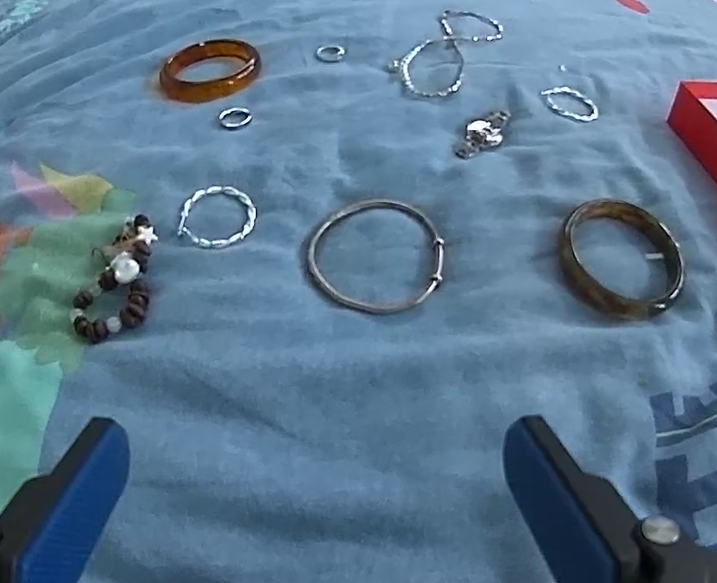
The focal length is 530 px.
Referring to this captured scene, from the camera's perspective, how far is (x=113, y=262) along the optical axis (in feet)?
0.803

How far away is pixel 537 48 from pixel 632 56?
10.4 centimetres

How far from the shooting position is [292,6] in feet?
1.388

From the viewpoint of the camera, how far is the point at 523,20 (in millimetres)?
433

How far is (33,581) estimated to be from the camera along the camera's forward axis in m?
0.061

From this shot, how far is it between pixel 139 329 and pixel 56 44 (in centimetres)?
33.6

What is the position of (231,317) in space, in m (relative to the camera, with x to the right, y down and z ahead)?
(-0.058, 0.012, 0.239)

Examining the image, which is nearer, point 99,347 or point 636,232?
point 99,347

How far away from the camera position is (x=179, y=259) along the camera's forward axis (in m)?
0.260

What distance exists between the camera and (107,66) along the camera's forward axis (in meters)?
0.365

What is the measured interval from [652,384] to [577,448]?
0.172 ft

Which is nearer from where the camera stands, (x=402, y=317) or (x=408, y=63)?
(x=402, y=317)

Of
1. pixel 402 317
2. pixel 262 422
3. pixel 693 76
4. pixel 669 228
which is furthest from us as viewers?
pixel 693 76

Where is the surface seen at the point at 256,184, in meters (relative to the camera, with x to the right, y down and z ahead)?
(-0.057, -0.060, 0.289)

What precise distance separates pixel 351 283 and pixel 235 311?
57 millimetres

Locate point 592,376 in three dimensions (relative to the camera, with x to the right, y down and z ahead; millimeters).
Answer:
(106, 39, 221)

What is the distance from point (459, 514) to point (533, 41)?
1.271 ft

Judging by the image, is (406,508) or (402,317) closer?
(406,508)

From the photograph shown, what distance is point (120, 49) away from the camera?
0.378 m

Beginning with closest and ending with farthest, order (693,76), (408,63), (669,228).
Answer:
1. (669,228)
2. (408,63)
3. (693,76)

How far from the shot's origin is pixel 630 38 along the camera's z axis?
17.29 inches

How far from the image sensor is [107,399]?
0.209 meters

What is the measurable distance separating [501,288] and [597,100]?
202 mm
